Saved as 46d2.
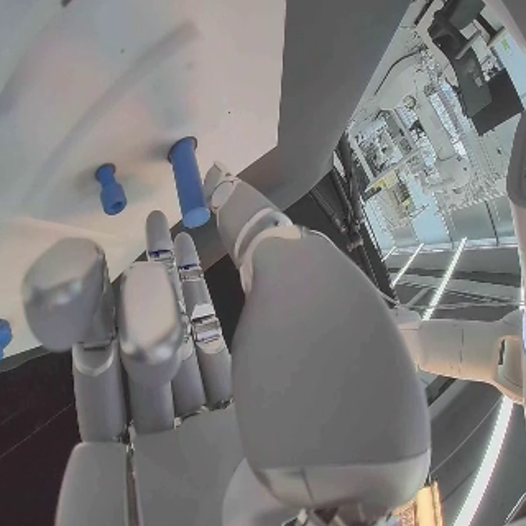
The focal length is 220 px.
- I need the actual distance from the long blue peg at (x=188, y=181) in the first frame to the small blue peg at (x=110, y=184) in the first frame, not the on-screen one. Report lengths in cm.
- roughly 4.4 centimeters
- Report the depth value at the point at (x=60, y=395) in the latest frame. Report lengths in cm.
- roughly 53.0 centimeters
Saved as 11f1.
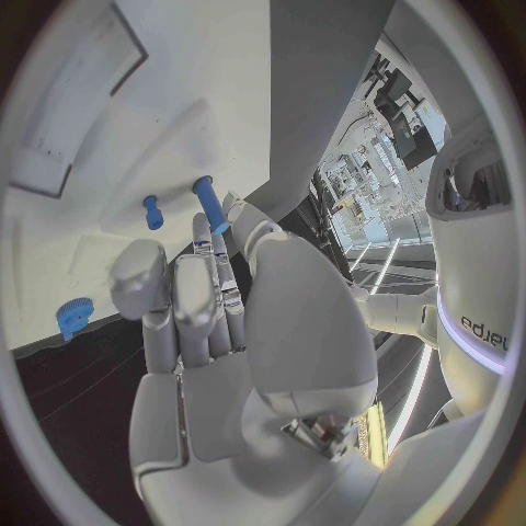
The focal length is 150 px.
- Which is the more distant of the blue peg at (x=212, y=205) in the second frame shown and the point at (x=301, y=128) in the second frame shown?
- the point at (x=301, y=128) in the second frame shown
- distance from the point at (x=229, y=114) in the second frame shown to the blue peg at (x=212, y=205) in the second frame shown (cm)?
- roughly 6.3 centimeters
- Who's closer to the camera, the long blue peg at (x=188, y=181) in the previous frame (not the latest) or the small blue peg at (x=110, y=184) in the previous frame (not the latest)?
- the small blue peg
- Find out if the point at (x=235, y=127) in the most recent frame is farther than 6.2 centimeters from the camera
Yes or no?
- yes
